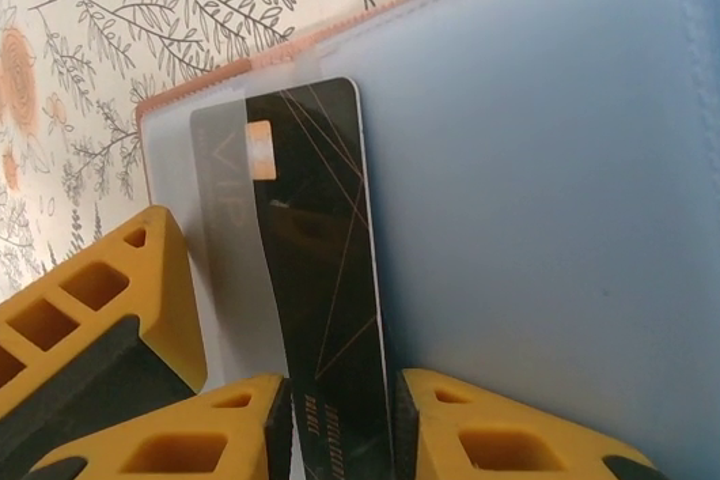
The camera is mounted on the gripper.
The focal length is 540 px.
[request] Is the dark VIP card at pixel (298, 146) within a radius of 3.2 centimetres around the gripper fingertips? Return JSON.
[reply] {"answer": false}
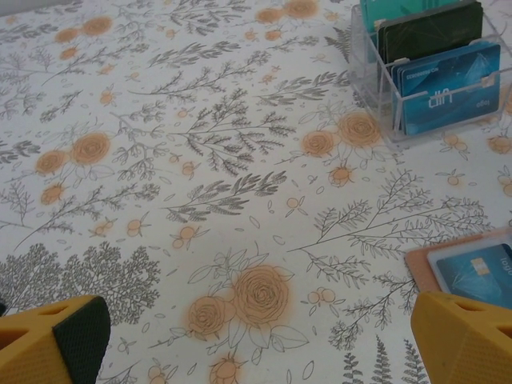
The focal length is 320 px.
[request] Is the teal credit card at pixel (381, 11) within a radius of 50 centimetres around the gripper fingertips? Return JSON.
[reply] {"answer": true}
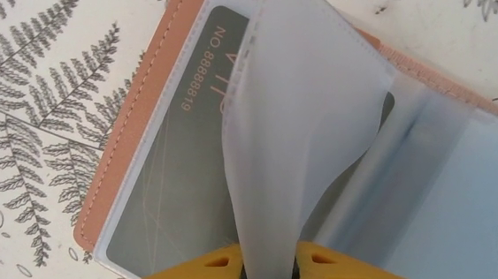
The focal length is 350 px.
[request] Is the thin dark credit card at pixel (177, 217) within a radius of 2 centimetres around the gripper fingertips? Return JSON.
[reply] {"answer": false}
